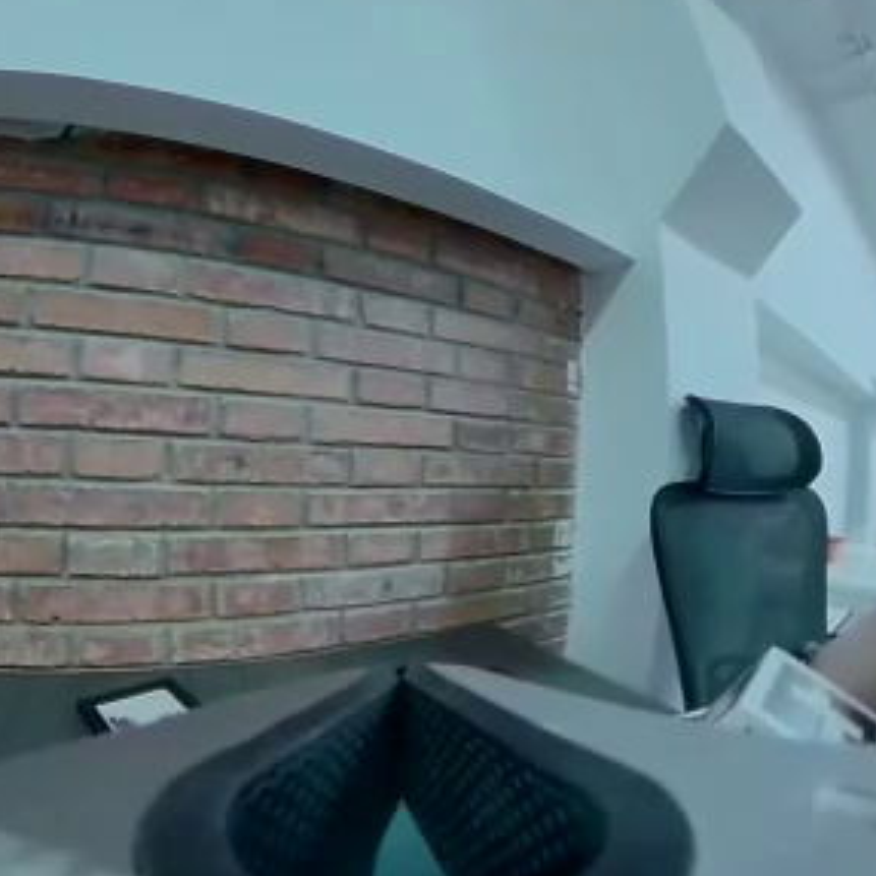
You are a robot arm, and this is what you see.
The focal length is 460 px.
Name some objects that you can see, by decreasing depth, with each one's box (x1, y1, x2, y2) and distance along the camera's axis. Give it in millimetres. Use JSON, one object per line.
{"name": "black office chair", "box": [650, 397, 827, 708], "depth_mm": 603}
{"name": "smartphone", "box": [76, 678, 198, 736], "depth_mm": 413}

